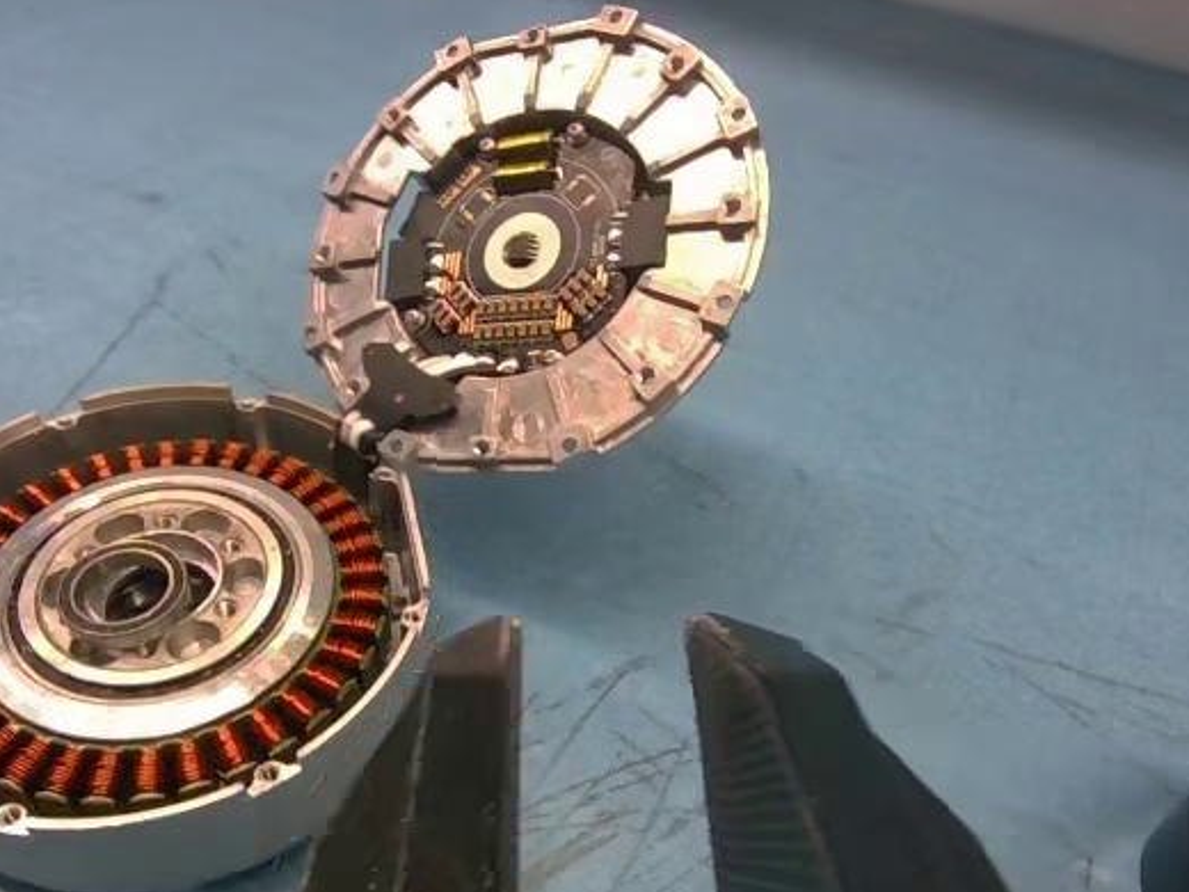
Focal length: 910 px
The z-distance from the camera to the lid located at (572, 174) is 178 millimetres.
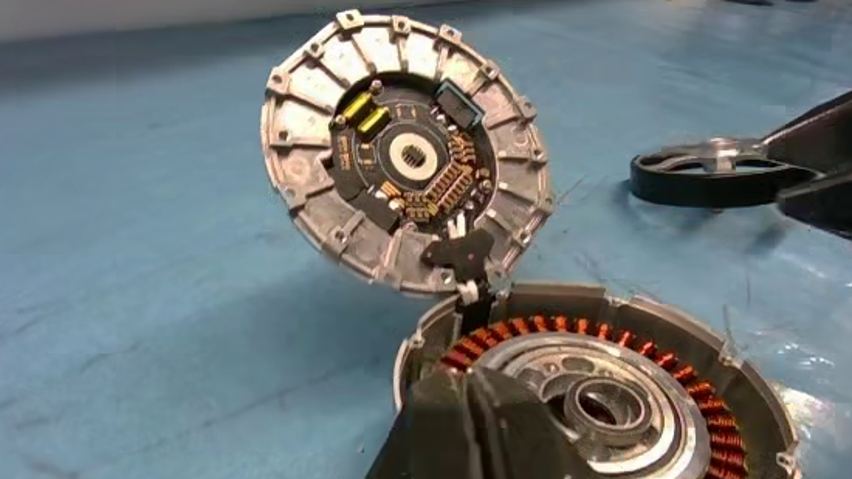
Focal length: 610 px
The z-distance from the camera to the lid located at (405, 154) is 191 millimetres.
